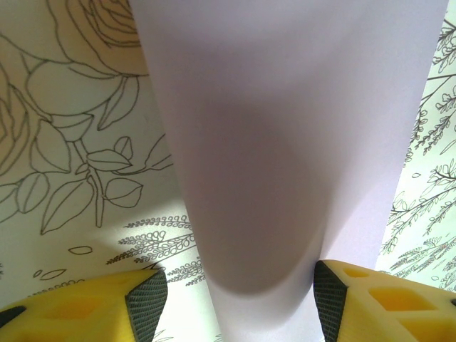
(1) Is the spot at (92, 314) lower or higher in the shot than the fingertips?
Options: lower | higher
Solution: lower
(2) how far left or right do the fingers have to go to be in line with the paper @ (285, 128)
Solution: Right 1.3 cm
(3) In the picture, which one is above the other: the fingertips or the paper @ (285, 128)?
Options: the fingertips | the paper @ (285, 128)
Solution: the paper @ (285, 128)
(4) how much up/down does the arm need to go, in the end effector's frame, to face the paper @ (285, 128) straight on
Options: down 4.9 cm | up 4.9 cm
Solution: up 4.9 cm
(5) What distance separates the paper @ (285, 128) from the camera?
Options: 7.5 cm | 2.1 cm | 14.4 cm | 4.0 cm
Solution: 7.5 cm
